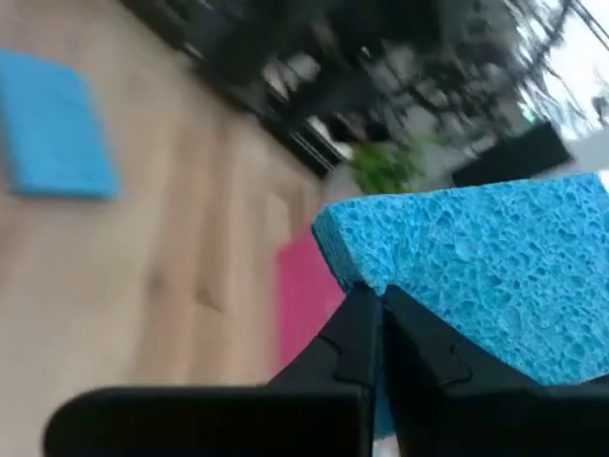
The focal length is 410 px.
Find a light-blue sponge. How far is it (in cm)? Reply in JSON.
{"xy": [513, 255], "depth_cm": 12.0}
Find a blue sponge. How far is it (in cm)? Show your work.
Position in the image: (51, 132)
Endpoints: (1, 134), (93, 110)
Size in pixels = sqrt((93 - 1)^2 + (134 - 110)^2) = 95 px
True size ≈ 6.4 cm
Distance from the camera = focal length * true size / size in pixels = 410 * 6.4 / 95 = 27.6 cm
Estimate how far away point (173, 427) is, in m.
0.04
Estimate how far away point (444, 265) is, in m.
0.11
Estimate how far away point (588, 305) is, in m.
0.12
